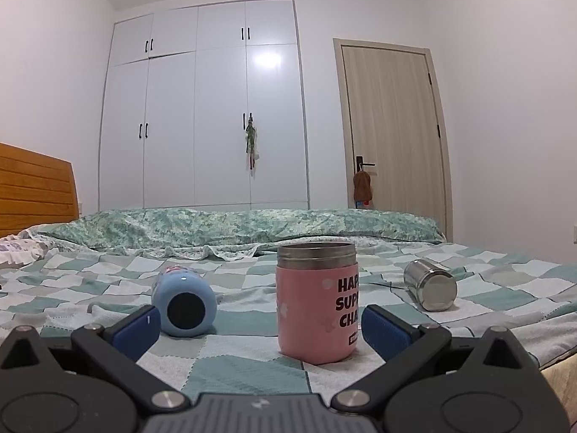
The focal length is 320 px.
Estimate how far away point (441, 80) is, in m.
2.266
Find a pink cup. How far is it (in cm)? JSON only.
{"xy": [316, 303], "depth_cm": 27.6}
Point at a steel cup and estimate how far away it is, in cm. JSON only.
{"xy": [431, 284], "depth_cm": 40.8}
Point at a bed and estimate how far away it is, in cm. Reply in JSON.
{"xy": [247, 366], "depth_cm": 26.9}
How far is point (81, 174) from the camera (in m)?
2.165
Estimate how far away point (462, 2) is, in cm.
161.7
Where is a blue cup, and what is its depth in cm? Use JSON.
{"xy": [184, 301], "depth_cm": 36.2}
